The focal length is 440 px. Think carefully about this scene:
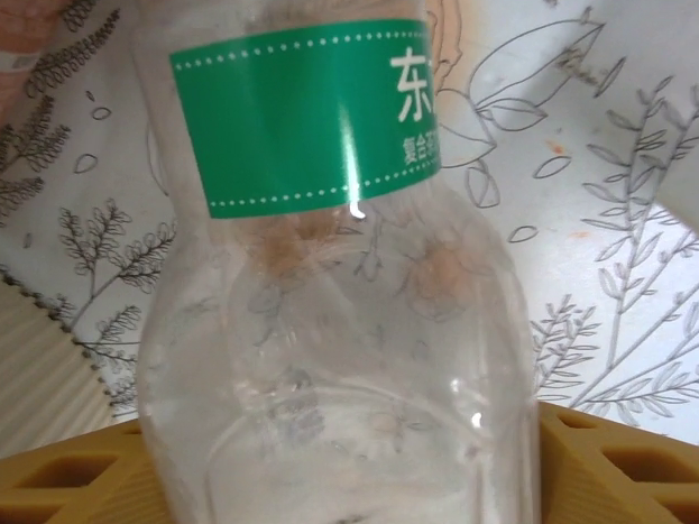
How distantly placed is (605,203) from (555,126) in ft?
0.07

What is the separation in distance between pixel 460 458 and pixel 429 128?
50mm

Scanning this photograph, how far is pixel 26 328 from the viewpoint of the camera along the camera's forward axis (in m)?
0.11

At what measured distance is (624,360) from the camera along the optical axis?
11.0cm

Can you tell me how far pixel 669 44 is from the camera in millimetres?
80

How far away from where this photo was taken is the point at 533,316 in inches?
4.20

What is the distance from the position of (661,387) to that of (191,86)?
0.416 ft

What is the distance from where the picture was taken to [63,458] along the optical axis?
6.9cm

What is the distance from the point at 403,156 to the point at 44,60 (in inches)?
3.21

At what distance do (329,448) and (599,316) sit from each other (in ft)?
0.26

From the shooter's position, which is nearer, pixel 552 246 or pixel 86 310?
pixel 552 246

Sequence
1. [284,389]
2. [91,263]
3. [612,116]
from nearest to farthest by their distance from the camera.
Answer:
[284,389] → [612,116] → [91,263]

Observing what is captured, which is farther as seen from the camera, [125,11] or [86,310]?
[86,310]

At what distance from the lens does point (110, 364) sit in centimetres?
12.6

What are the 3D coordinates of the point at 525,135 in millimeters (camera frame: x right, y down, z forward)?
(36, -26, 90)

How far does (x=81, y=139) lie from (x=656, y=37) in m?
0.12

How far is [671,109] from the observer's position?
85 mm

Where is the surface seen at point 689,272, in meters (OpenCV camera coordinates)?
(0.076, 0.002, 0.098)

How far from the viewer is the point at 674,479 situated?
6.5 centimetres

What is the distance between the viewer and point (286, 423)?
6.0cm

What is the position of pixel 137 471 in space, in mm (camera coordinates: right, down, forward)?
(-31, 31, 64)

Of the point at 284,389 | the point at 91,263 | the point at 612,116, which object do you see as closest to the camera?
the point at 284,389

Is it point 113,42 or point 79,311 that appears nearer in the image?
point 113,42
